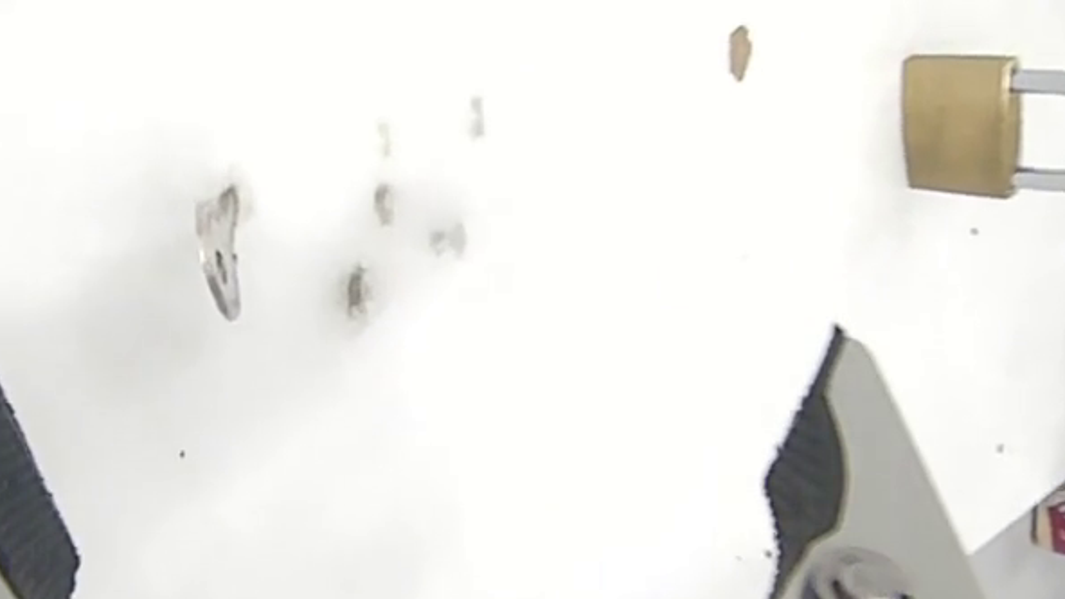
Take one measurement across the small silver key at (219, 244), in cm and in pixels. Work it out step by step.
Physical size ≈ 2.3 cm
Edge pixels: (219, 191), (219, 312)
Size in pixels = 312 - 191 = 121 px
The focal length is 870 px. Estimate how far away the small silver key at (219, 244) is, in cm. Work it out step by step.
Distance from the camera = focal length * physical size / size in pixels = 870 * 2.3 / 121 = 16.5 cm
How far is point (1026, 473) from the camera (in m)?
0.406
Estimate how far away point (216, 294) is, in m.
0.166
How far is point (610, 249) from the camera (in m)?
0.223
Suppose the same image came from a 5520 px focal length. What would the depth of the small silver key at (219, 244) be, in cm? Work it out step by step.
Distance from the camera = focal length * physical size / size in pixels = 5520 * 2.3 / 121 = 104.9 cm
